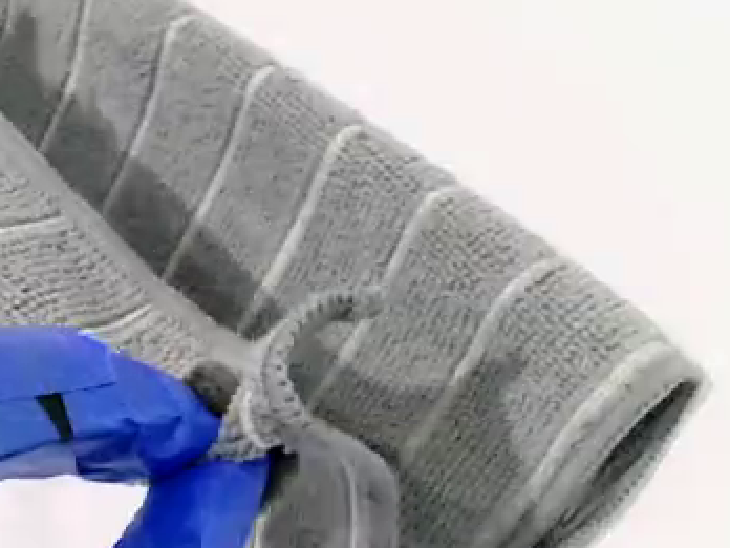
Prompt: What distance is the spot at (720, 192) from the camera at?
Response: About 173 millimeters.

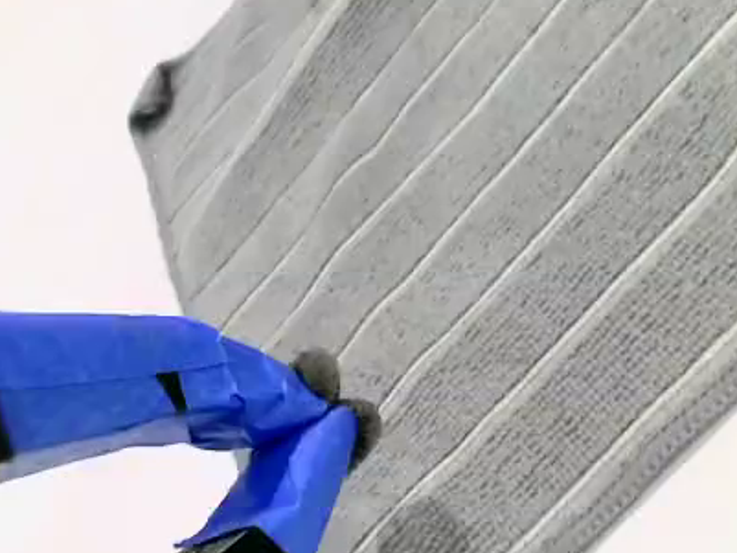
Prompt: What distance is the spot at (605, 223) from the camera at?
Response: About 153 millimeters.

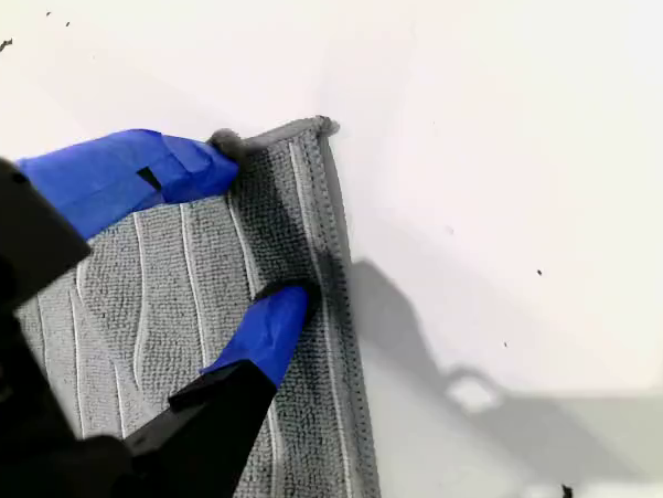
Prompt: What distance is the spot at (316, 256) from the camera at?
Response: About 144 millimeters.

